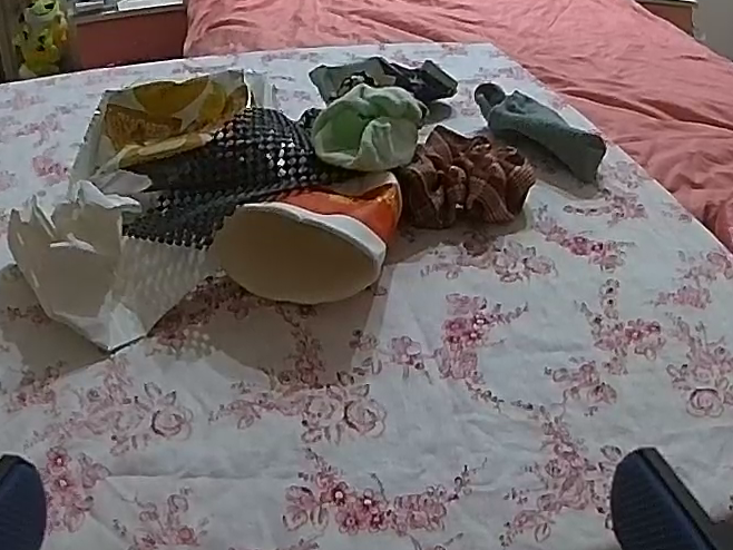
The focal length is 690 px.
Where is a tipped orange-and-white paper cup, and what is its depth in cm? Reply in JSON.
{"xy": [309, 245], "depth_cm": 31.5}
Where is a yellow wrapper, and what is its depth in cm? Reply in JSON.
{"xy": [168, 113], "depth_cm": 40.6}
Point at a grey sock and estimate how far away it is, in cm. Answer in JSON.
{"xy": [544, 127], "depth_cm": 43.3}
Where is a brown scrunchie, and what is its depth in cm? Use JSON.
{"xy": [463, 184], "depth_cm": 38.6}
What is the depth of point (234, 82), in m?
0.406
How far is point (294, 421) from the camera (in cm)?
26.8
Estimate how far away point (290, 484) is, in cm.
24.2
